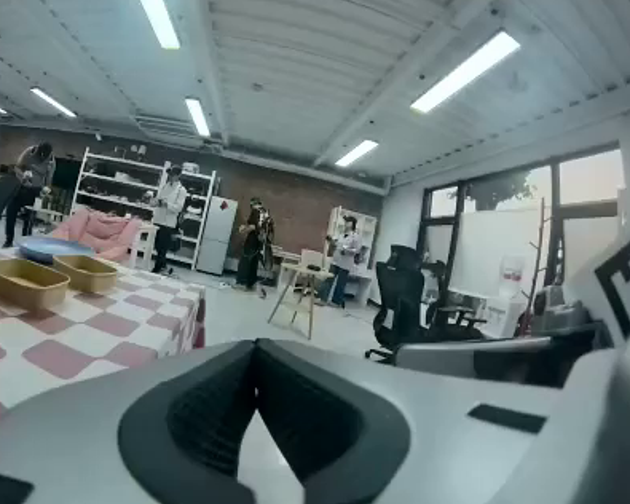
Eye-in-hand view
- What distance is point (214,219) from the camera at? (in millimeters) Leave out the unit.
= 4363
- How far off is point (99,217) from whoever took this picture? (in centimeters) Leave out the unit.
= 152.6
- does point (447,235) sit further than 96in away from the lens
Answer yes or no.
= yes
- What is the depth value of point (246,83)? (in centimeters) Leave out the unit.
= 262.2
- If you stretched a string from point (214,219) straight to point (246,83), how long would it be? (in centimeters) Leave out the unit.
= 262.0
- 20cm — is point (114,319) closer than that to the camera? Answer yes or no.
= no
